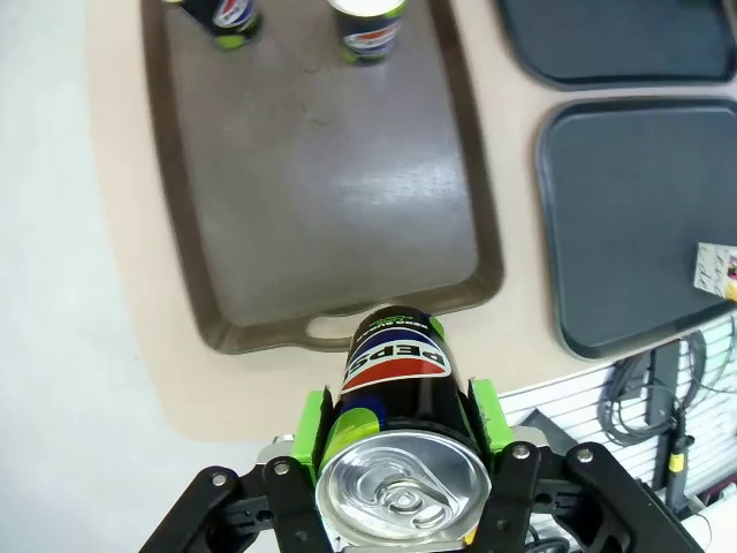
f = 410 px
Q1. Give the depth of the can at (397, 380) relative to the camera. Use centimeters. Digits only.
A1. 12.3

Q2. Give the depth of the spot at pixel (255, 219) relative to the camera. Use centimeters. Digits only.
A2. 36.6

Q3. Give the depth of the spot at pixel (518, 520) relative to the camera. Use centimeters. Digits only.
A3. 7.2

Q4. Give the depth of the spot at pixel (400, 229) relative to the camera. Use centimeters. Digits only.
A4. 37.2

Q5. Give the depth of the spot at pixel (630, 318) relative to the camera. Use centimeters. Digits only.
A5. 40.1

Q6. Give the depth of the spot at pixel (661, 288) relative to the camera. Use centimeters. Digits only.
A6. 39.3

